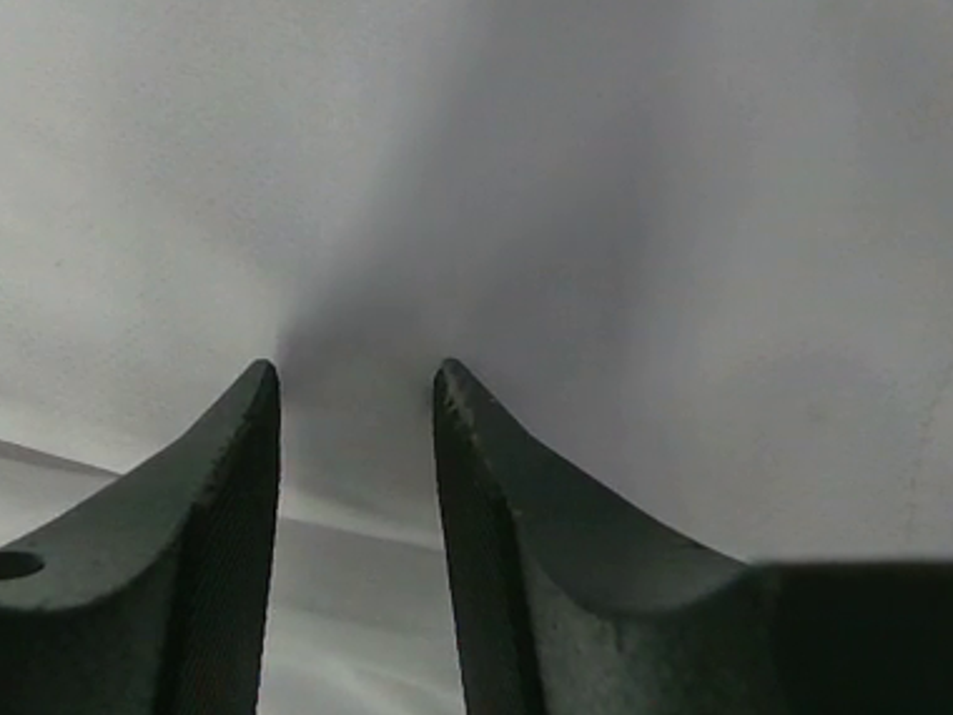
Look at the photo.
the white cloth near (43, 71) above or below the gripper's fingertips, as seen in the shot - Above.
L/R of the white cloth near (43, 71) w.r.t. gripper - Left.
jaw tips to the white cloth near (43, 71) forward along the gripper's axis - 2.9 centimeters.
